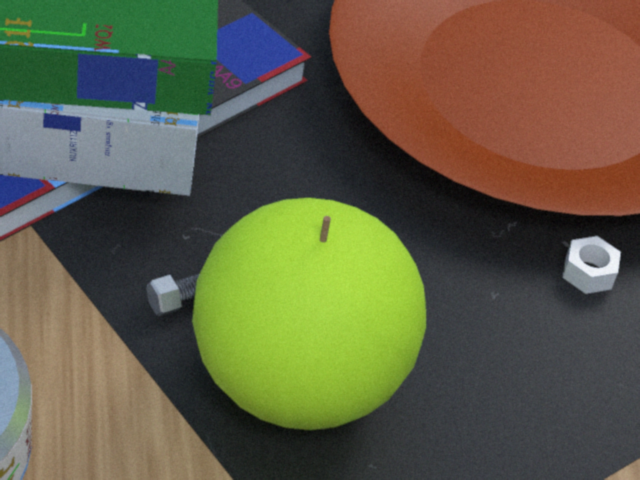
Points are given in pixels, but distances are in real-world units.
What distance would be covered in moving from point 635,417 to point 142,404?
0.18 metres

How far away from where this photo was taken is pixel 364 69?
2.328 feet

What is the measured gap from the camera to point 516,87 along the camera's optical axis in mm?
732

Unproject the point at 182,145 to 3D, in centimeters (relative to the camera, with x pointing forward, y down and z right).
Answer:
(63.1, -3.5, -5.1)

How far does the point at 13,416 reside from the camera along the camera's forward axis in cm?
54.4

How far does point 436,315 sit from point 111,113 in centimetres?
14.2

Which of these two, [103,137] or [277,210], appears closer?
[277,210]

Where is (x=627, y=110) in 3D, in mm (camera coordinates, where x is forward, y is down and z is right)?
(731, -55, 132)

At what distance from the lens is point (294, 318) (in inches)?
21.56

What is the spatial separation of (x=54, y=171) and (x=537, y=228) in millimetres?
192

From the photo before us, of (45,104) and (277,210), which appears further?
(45,104)

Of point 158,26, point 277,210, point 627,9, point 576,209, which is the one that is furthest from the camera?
point 627,9

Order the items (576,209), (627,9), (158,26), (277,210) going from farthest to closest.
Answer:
(627,9) > (576,209) > (158,26) > (277,210)

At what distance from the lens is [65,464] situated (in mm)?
576

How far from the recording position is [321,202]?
57.9cm

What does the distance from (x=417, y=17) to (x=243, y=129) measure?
0.344 feet

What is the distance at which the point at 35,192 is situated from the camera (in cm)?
64.0

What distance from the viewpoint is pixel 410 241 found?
66.7 cm

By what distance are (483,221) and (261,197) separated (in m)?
0.09

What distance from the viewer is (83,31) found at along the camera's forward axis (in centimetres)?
61.3

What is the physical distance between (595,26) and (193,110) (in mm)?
226

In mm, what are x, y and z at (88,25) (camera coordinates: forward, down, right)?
(615, -77, -83)
